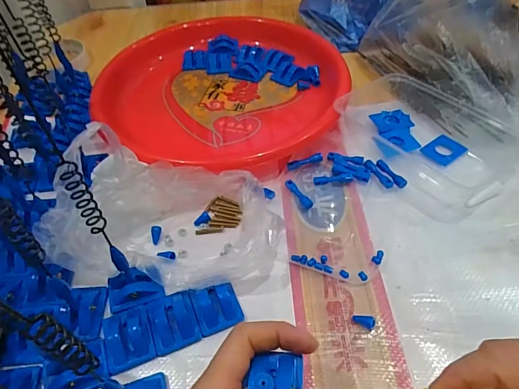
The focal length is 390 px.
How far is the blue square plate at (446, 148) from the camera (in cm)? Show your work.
Edges: (419, 151), (467, 149)
True span: about 4.9 cm
Span in the image = sqrt((467 - 419)^2 + (151 - 149)^2) = 48 px
Depth = focal length * true span / span in the image = 390 * 4.9 / 48 = 39.8 cm
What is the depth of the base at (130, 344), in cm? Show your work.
Edges: (121, 312), (134, 367)
True span: about 4.2 cm
Span in the image = sqrt((134 - 121)^2 + (367 - 312)^2) = 57 px
Depth = focal length * true span / span in the image = 390 * 4.2 / 57 = 28.7 cm
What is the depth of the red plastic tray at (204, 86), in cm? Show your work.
Edges: (97, 78), (341, 107)
True span: about 30.7 cm
Span in the image = sqrt((341 - 97)^2 + (107 - 78)^2) = 246 px
Depth = focal length * true span / span in the image = 390 * 30.7 / 246 = 48.7 cm
